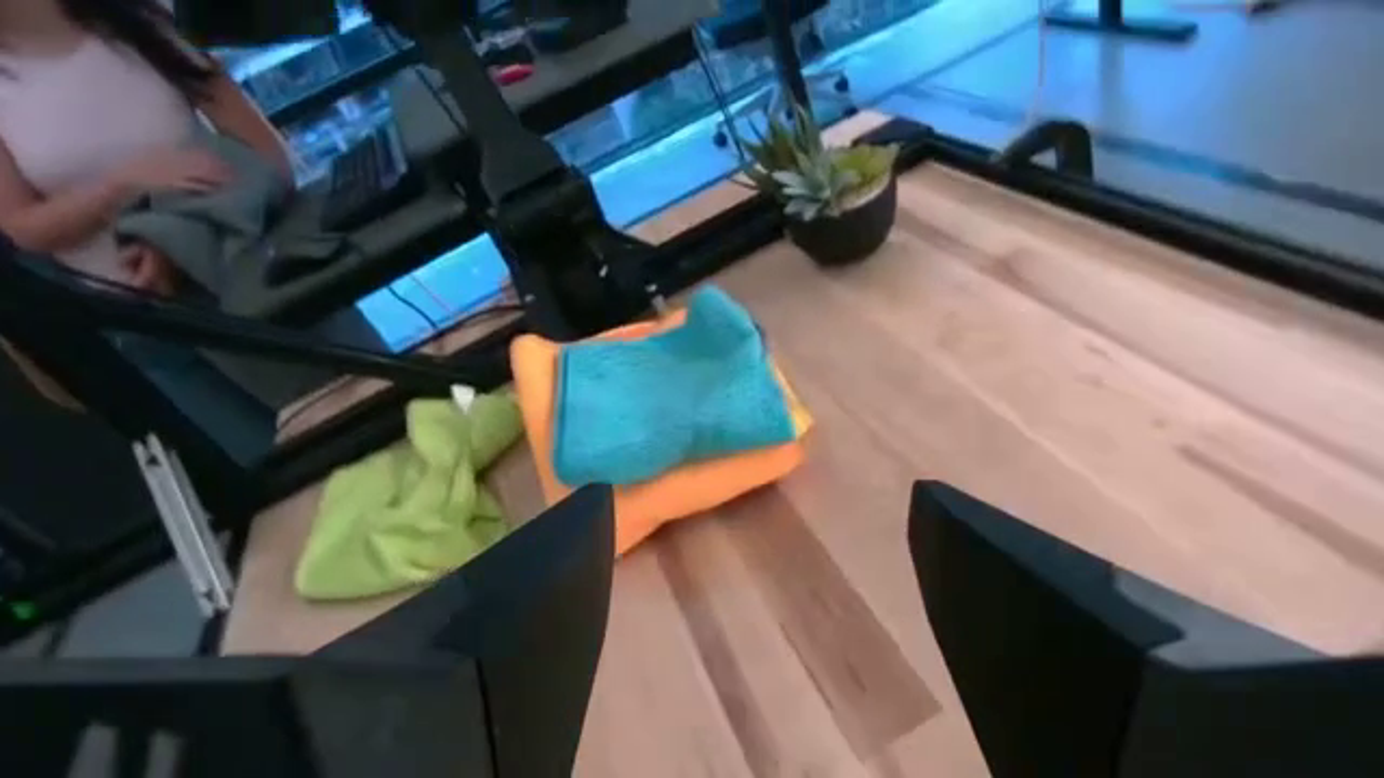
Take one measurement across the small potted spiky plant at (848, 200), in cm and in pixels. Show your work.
Actual size ≈ 13.3 cm
Opposite edges: (792, 119), (879, 245)
Size in pixels = √((879 − 792)² + (245 − 119)²) = 153 px
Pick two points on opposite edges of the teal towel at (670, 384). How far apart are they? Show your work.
Actual size ≈ 13.7 cm
Opposite edges: (555, 417), (768, 358)
Size in pixels = √((768 − 555)² + (417 − 358)²) = 221 px
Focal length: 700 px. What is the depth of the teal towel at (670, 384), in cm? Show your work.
Distance = focal length × actual size ÷ size in pixels = 700 × 13.7 ÷ 221 = 43.4 cm
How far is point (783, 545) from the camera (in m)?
0.40
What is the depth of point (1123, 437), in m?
0.38
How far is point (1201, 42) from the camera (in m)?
2.56
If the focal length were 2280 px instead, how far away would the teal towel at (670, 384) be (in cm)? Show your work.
Distance = focal length × actual size ÷ size in pixels = 2280 × 13.7 ÷ 221 = 141.3 cm
